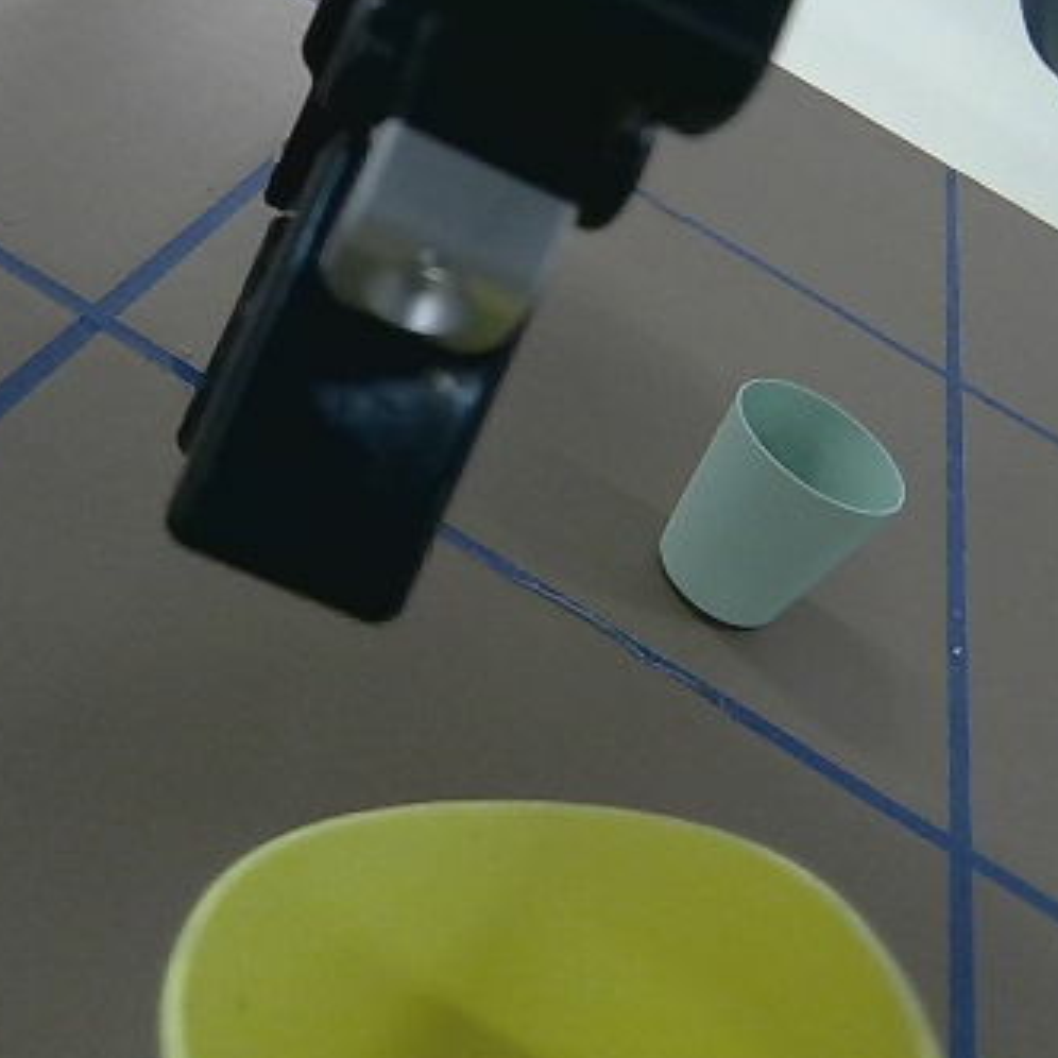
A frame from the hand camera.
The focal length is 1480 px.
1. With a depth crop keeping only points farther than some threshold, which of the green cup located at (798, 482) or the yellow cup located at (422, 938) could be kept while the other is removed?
the green cup
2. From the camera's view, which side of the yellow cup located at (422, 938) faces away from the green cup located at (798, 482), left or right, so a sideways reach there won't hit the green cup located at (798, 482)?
left
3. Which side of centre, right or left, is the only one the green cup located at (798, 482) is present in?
right
